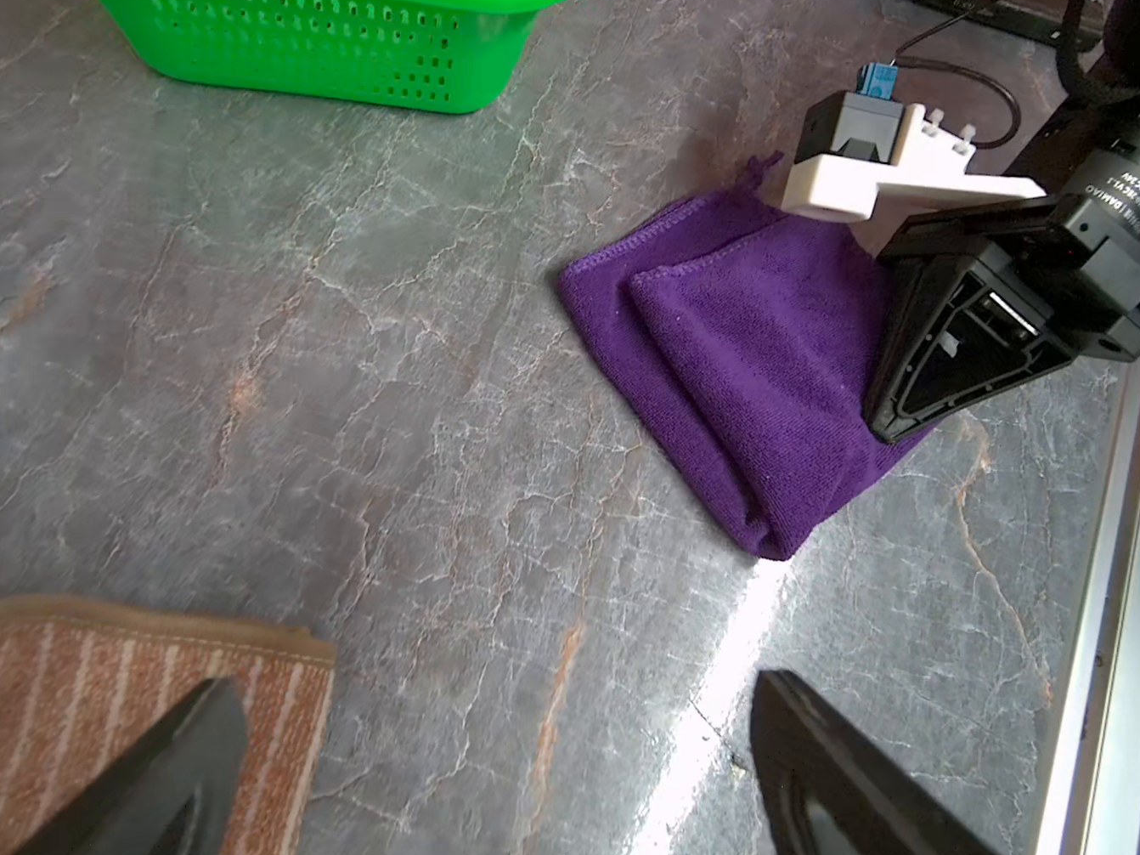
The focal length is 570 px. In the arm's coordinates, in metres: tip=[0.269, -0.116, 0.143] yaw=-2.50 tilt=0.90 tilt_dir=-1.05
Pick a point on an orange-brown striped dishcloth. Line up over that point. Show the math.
Orange-brown striped dishcloth: pixel (41, 711)
Where the gripper would land: (448, 672)
Offset right in the image ≈ -0.129 m
Offset up in the image ≈ -0.009 m
Image right, in the arm's axes = (cos(yaw), sin(yaw)) = (cos(-2.50), sin(-2.50)) = (-0.801, -0.598)
Image up, in the arm's axes = (-sin(yaw), cos(yaw)) = (0.598, -0.801)
Move = offset right × image right + offset up × image up = -0.129 × (-0.801, -0.598) + (-0.009) × (0.598, -0.801) = (0.098, 0.084) m
Target = tip + move = (0.269, -0.116) + (0.098, 0.084) = (0.367, -0.032) m
Length of the move = √(0.098² + 0.084²) = 0.129 m
Lined up to begin with (within 0.02 m)? 0.129 ≥ 0.02, so no
